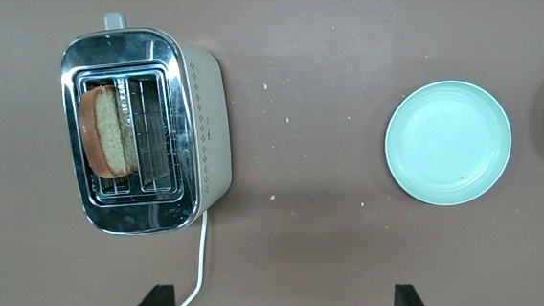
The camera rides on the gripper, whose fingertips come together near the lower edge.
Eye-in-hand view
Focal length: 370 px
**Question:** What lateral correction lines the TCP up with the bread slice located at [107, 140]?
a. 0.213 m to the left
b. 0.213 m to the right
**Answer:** a

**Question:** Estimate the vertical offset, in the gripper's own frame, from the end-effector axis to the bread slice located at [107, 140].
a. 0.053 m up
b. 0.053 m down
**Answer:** a

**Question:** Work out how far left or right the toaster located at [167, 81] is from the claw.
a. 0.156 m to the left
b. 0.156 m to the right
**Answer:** a

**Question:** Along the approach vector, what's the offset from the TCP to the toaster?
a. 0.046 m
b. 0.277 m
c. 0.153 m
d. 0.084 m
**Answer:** b

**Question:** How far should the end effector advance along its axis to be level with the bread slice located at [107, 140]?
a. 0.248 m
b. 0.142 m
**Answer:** a

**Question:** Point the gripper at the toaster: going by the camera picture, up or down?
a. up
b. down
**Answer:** a

